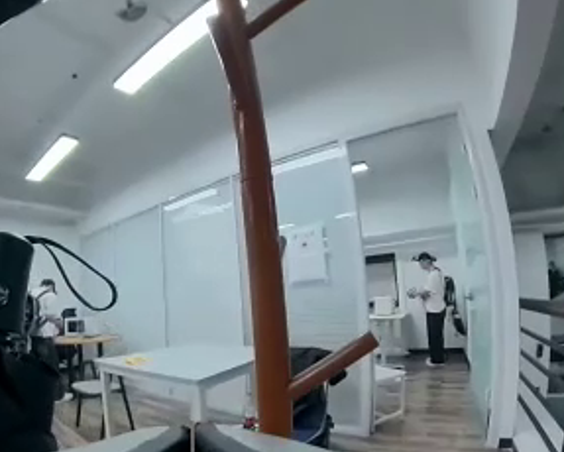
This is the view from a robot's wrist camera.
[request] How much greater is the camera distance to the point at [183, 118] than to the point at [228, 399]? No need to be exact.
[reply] about 0.9 metres
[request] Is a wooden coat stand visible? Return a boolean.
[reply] true
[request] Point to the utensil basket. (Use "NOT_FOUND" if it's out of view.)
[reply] NOT_FOUND
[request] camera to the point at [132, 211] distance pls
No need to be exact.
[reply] about 3.7 metres
